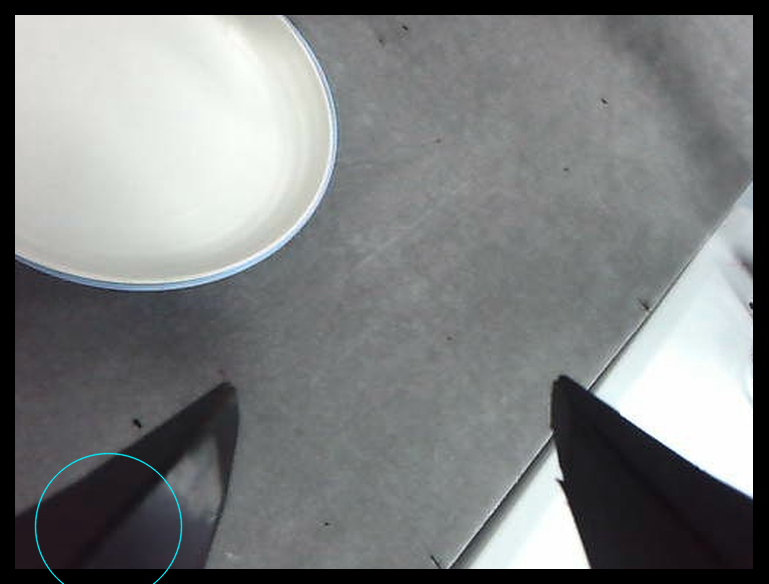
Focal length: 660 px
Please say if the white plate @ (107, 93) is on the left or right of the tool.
Left
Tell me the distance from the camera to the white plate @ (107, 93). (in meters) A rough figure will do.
Roughly 0.32 m
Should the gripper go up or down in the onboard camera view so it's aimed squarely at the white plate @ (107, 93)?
Up
